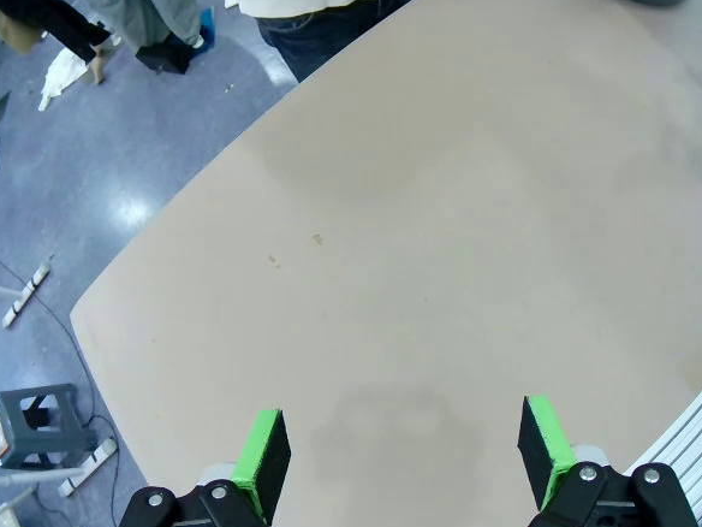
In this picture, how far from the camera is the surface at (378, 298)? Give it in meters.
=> 0.442
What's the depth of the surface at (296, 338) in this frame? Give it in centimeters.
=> 45.7
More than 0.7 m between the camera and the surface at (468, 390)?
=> no
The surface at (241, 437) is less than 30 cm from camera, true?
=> no
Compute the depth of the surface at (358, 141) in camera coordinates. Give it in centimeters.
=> 48.8
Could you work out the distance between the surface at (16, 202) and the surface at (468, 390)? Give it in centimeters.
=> 266.3
